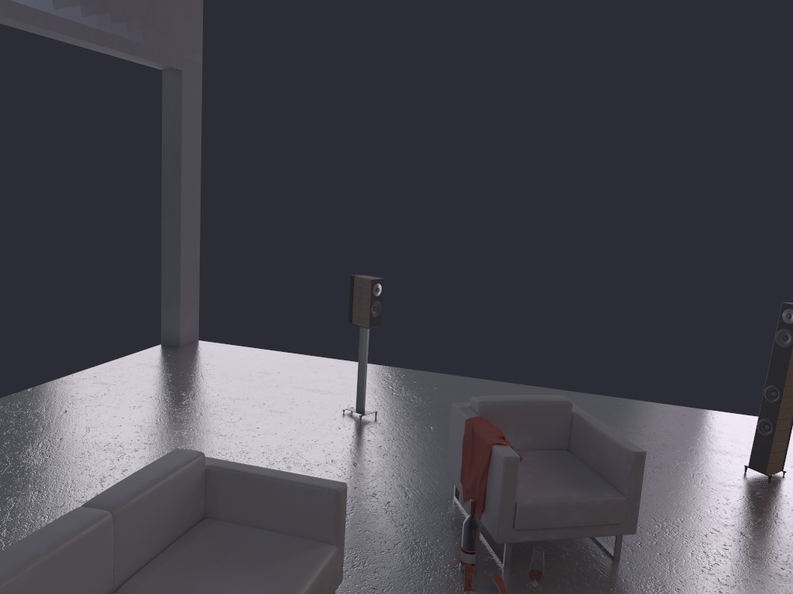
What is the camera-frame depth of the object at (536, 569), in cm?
394.2
